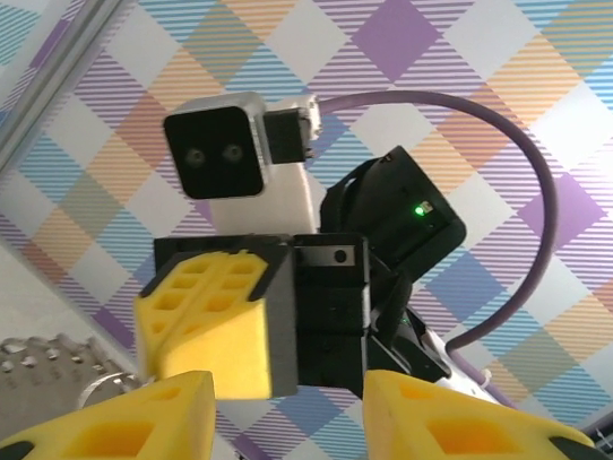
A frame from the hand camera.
Guess how far the spot at pixel [509, 248] is from the lens. Tell me briefly.
=> 68.8 centimetres or so.
I want to know how far the spot at pixel [367, 287] is from the camera. Answer in a sentence.
=> Its depth is about 20.2 centimetres.
Taking 38 centimetres as the threshold, is the spot at pixel [160, 28] beyond it from the camera?
=> yes
Checking: how far is the spot at pixel [386, 339] from my camera right now? Answer in a sentence.
=> I'd estimate 27.4 centimetres.
Is it more than 25 centimetres from the camera to the spot at pixel [612, 105]?
=> yes
